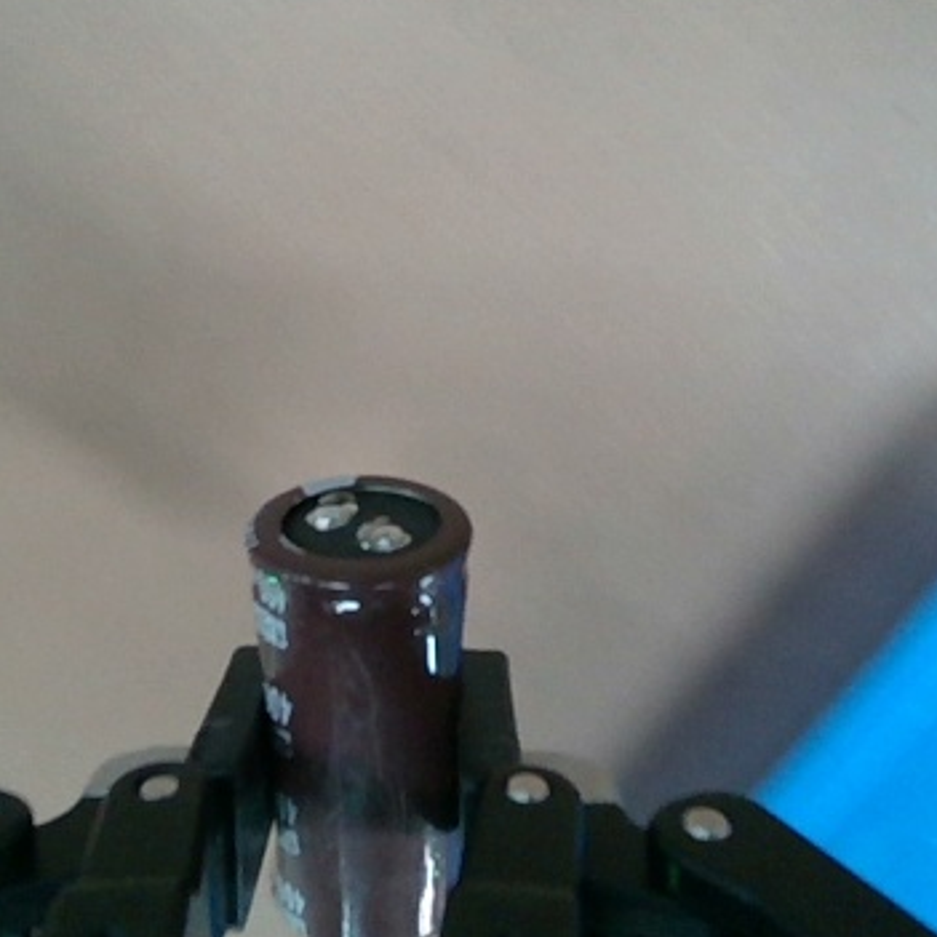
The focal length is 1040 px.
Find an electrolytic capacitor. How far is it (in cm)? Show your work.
Location: (353, 730)
Edges: (268, 716), (460, 716)
Apparent size = 460 - 268 = 192 px
Physical size ≈ 2.5 cm
Distance = focal length × physical size / apparent size = 1040 × 2.5 / 192 = 13.5 cm
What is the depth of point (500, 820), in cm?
11.2
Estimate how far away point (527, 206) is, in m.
0.228
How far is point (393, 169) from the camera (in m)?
0.227
